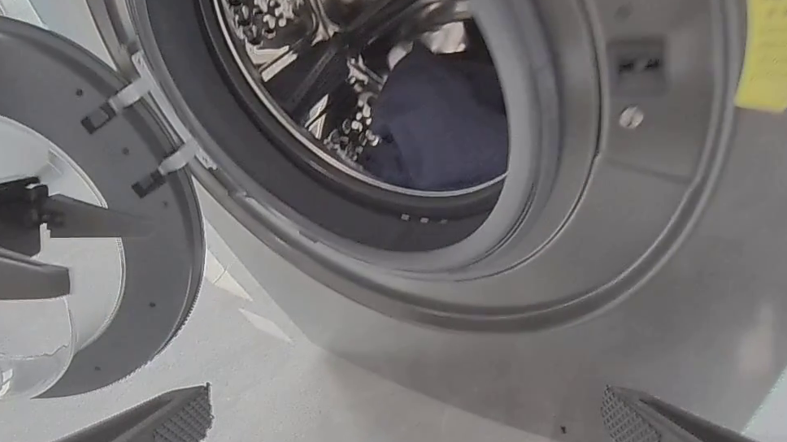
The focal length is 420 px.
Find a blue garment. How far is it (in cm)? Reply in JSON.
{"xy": [440, 121], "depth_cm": 36.1}
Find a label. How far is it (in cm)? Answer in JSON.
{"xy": [760, 90], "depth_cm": 10.8}
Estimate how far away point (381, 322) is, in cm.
42.0
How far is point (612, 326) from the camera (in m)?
0.230
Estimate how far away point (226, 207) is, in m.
0.434
